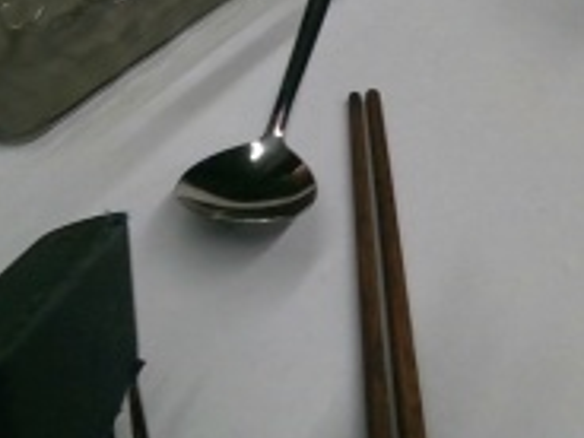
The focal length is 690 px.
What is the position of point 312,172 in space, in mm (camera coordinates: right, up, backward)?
(6, 14, -204)

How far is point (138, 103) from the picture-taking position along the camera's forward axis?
21.6cm

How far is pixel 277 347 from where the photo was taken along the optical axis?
16.7cm

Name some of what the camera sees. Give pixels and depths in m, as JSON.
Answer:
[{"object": "steel spoon", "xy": [255, 179], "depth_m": 0.186}]

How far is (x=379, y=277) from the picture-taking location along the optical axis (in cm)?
18.0

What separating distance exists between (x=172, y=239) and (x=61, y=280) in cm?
10.5

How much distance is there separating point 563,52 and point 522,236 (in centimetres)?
9.7

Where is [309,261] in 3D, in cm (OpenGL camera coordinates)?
(0.5, -1.1, -18.3)

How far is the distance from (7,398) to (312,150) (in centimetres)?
15.2

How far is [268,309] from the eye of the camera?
6.81 inches

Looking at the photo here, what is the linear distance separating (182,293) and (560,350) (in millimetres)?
97

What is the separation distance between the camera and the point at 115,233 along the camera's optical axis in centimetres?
9.4

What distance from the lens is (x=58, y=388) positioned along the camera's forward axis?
76 mm

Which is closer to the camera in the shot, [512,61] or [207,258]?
[207,258]

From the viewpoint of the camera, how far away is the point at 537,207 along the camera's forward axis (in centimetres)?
20.3

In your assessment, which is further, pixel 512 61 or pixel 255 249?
pixel 512 61

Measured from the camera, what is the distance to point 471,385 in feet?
0.54

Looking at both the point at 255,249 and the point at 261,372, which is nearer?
the point at 261,372
